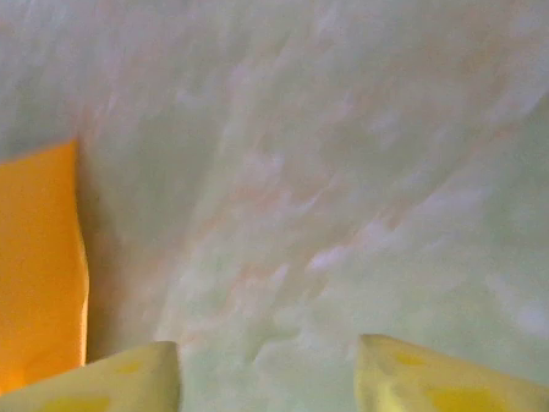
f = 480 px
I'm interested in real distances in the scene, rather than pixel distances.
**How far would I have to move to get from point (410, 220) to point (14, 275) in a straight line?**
approx. 18.9 cm

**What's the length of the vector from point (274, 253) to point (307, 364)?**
approx. 4.7 cm

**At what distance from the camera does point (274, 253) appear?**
approx. 20.7 cm

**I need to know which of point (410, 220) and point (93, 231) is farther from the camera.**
point (93, 231)

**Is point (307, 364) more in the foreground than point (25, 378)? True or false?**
true

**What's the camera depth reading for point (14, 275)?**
approx. 23.3 cm

